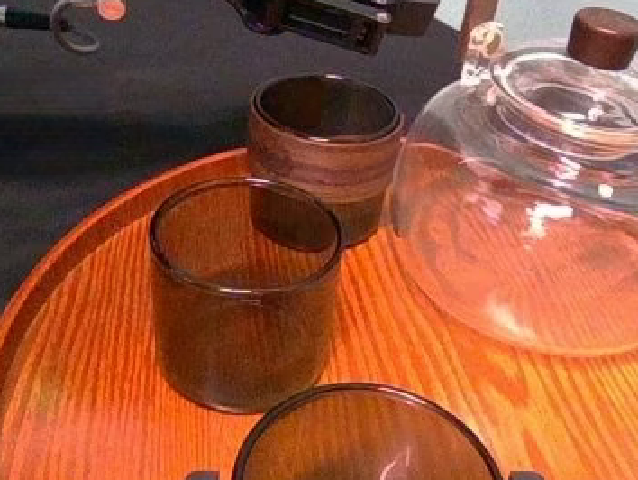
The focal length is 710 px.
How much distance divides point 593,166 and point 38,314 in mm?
222

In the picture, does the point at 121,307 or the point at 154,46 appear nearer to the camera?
the point at 121,307

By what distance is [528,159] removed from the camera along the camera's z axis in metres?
0.27

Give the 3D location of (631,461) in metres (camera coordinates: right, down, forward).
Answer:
(0.114, 0.081, 0.251)

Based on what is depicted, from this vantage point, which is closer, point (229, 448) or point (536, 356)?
point (229, 448)

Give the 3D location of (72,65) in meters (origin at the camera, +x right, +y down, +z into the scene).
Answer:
(-0.164, -0.115, 0.484)

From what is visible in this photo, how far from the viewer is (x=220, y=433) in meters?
0.24

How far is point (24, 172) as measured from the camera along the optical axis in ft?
1.23

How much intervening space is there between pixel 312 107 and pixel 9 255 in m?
0.16

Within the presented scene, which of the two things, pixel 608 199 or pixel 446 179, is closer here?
pixel 608 199

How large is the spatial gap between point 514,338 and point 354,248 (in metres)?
0.09

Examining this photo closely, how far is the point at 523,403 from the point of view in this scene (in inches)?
10.61

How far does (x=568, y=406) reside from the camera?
270 millimetres

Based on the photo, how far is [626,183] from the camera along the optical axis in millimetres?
260

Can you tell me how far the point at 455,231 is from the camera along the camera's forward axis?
28.3 cm

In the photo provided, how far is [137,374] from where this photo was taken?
0.868 ft

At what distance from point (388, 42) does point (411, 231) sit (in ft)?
1.03

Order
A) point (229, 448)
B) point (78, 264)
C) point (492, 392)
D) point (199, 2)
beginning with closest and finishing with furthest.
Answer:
point (229, 448) → point (492, 392) → point (78, 264) → point (199, 2)

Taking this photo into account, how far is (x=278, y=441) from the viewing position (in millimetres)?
182

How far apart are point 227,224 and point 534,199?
0.12 m

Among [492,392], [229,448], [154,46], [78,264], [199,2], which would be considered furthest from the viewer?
[199,2]

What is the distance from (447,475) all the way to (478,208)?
123 mm

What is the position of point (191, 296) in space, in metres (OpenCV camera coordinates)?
(-0.040, 0.018, 0.227)
